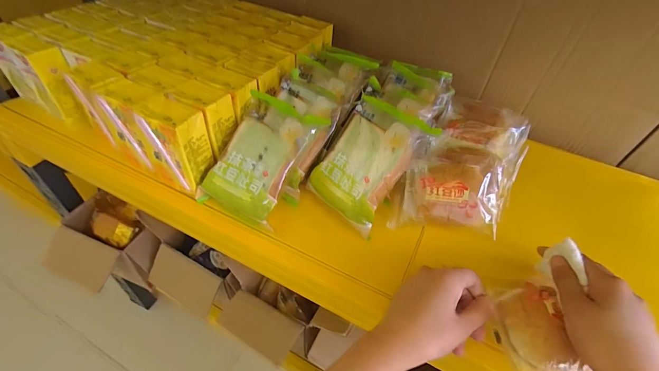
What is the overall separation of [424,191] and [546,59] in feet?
1.033

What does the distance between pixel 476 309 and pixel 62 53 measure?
58.6cm

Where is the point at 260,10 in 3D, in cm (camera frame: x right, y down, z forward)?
(-12.6, -32.0, 58.2)

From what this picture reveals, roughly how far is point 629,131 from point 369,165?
44.5 cm

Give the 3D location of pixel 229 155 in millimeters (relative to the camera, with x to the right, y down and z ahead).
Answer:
(-118, -35, 377)

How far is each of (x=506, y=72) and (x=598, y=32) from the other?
120mm

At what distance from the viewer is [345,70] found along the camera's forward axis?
45.9 centimetres

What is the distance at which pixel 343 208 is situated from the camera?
1.231 feet

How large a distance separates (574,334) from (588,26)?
1.349 feet

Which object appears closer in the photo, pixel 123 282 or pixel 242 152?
pixel 242 152

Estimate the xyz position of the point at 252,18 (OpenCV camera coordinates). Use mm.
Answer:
(-134, -289, 551)

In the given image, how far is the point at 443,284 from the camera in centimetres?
27.4

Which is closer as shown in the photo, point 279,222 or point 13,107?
point 279,222

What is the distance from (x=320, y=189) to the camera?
394 millimetres

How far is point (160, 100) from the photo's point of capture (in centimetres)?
36.6

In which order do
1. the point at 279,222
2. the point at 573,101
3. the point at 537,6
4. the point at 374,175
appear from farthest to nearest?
the point at 573,101, the point at 537,6, the point at 279,222, the point at 374,175

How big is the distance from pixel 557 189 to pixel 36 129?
0.943 meters

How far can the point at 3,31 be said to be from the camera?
1.406ft

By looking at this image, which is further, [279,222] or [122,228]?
[122,228]

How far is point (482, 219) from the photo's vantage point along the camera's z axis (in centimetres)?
36.8

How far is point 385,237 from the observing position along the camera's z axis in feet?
1.279

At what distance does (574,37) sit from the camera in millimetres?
448

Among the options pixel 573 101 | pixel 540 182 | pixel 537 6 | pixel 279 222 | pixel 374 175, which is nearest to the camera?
pixel 374 175
